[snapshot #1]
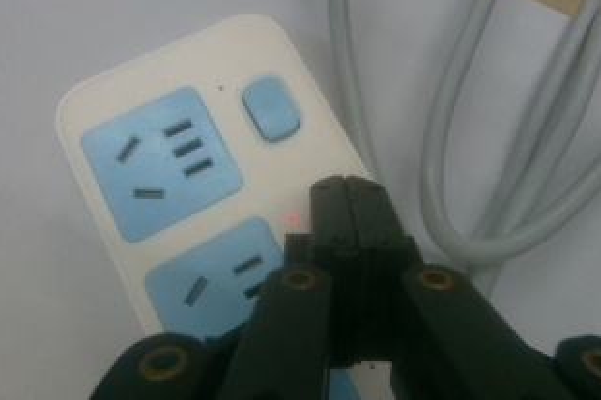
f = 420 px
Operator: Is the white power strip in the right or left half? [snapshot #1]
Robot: Left
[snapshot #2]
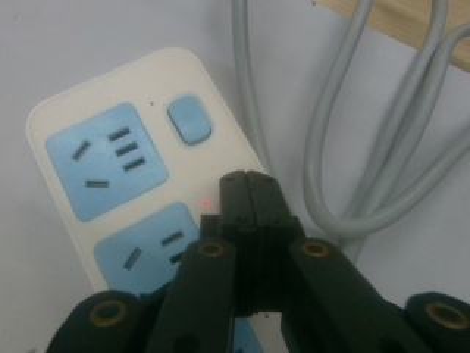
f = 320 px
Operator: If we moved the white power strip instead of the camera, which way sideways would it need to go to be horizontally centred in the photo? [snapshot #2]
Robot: Right
